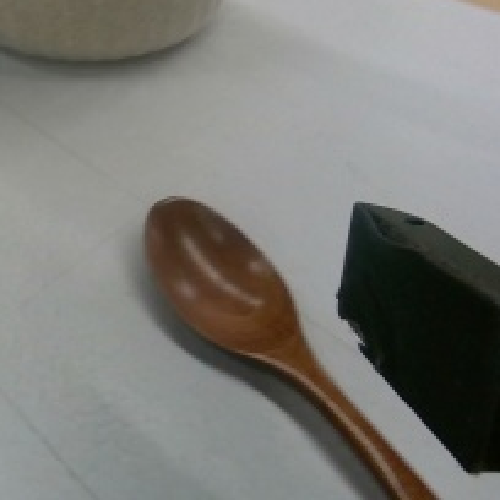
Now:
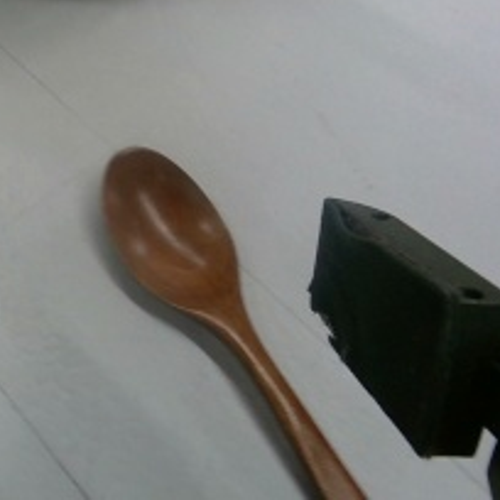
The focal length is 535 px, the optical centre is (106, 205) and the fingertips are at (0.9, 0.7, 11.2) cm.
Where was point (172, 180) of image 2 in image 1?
[214, 225]
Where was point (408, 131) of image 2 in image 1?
[437, 172]
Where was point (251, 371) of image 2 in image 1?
[327, 415]
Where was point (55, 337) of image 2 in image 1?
[107, 395]
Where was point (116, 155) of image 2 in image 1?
[154, 206]
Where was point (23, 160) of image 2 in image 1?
[59, 221]
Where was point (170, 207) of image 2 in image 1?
[216, 253]
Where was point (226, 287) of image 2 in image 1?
[286, 329]
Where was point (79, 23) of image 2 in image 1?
[101, 99]
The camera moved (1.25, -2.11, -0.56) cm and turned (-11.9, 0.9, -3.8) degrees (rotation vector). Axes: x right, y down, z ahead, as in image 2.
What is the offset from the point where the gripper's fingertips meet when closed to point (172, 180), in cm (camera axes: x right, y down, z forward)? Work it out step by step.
Same point in image 1: (214, 225)
Lens distortion: small
Corrected for the turn = (214, 225) rotated by (11.9, -0.9, 3.8) degrees = (209, 120)
Disparity in y = 120 - 180 = -60 px
Pixels from centre = 120 - 205 = -85 px
Depth = (focal length * move down - pixels from centre * move ahead) / disparity = (535 * (-2.11) - (-85) * (-0.56)) / (-60) = (-1128.85 - 47.6) / (-60) = -1176.45 / (-60) = 19.6 cm
Right of the camera = (x - centre x) * depth / focal length = (172 - 106) * 19.6 / 535 = 2.4 cm
Down from the camera = (y - centre y) * depth / focal length = (180 - 205) * 19.6 / 535 = -0.9 cm
Offset = (right, down, depth) - fingertips = (2.4, -0.9, 19.6) - (0.9, 0.7, 11.2) = (1.5, -1.6, 8.4) cm
Would closing now pinch that exact spot? no
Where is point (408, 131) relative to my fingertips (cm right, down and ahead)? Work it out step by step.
Same point in image 1: (437, 172)
Lens distortion: small
Corrected for the turn = (437, 172) rotated by (11.9, -0.9, 3.8) degrees = (441, 81)
Disparity in y = 81 - 131 = -50 px
Pixels from centre = 81 - 205 = -124 px
Depth = (focal length * move down - pixels from centre * move ahead) / disparity = (535 * (-2.11) - (-124) * (-0.56)) / (-50) = (-1128.85 - 69.44) / (-50) = -1198.29 / (-50) = 24.0 cm
Right of the camera = (x - centre x) * depth / focal length = (408 - 106) * 24.0 / 535 = 13.5 cm
Down from the camera = (y - centre y) * depth / focal length = (131 - 205) * 24.0 / 535 = -3.3 cm
Offset = (right, down, depth) - fingertips = (13.5, -3.3, 24.0) - (0.9, 0.7, 11.2) = (12.6, -4.0, 12.8) cm
Would closing now pinch that exact spot? no
